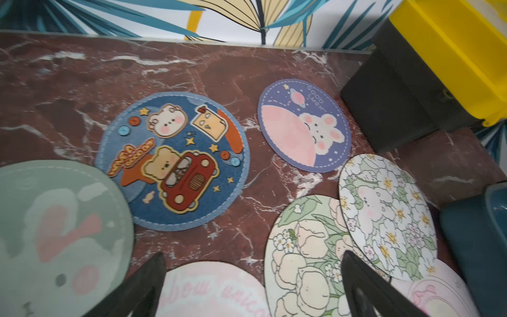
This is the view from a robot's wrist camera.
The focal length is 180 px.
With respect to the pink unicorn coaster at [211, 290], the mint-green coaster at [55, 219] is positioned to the left in the frame.
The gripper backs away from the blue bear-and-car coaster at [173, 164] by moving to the right.
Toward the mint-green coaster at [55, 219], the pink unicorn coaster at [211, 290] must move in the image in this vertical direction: up.
